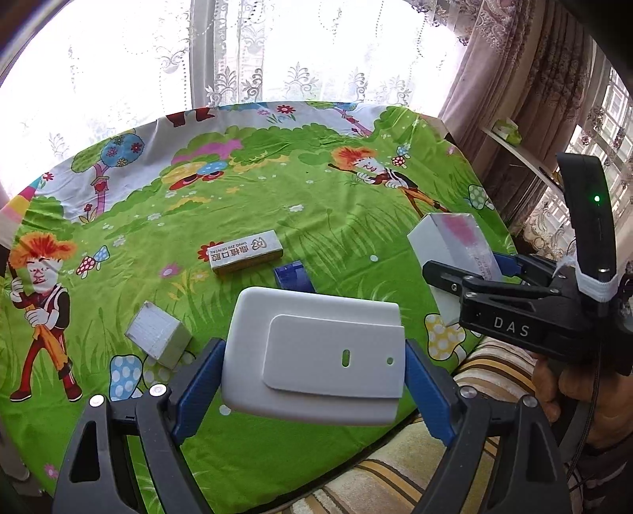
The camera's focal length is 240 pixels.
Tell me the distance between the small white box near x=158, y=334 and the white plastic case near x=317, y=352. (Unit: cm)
14.5 cm

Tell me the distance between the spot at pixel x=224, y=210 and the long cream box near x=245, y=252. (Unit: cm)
10.1 cm

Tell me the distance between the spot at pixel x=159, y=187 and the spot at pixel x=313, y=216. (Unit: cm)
26.4 cm

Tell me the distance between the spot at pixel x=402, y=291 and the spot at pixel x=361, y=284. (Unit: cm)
5.1 cm

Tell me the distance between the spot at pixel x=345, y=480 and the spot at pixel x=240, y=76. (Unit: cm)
71.7 cm

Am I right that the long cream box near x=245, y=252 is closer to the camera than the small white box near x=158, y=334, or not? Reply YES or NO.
NO

